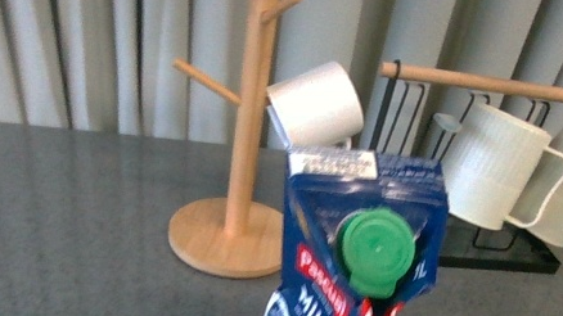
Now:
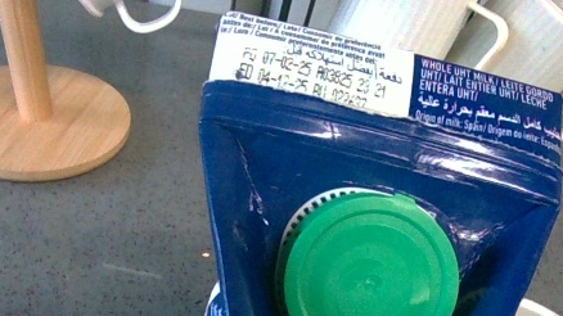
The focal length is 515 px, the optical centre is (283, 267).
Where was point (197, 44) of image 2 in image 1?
hidden
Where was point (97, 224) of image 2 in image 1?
hidden
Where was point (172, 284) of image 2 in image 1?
out of view
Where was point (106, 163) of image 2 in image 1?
hidden
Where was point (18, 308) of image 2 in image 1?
out of view
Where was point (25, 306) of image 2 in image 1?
out of view
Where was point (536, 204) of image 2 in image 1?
moved
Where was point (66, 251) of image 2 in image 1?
out of view
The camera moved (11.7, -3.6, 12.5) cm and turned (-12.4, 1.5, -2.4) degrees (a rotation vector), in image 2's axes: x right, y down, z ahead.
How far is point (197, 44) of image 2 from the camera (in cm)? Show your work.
Same point in image 1: hidden, so can't triangulate
Depth ≈ 49.3 cm
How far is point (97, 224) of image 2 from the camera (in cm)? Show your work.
Same point in image 1: hidden, so can't triangulate
Depth ≈ 31.7 cm
